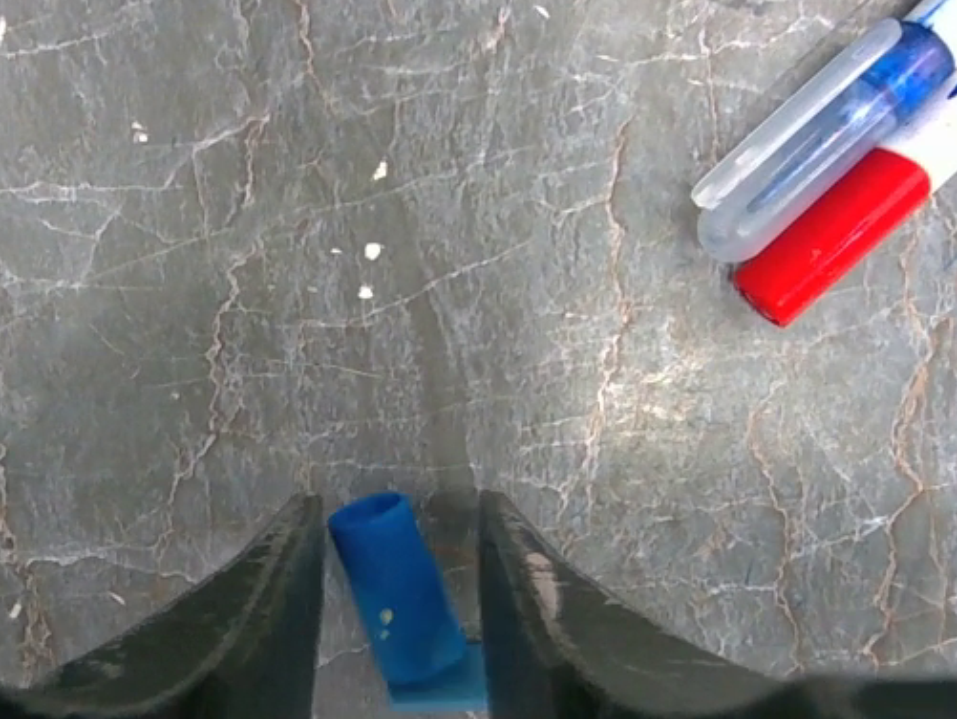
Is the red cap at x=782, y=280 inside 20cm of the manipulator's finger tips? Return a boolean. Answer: True
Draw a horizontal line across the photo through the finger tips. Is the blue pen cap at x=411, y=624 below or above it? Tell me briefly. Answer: The blue pen cap at x=411, y=624 appears below the finger tips in the photo.
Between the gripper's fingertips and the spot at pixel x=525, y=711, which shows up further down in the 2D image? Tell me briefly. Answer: The spot at pixel x=525, y=711 is further down in the 2D image.
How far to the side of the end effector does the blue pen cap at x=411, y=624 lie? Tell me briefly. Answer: 0.2cm to the right, approximately.
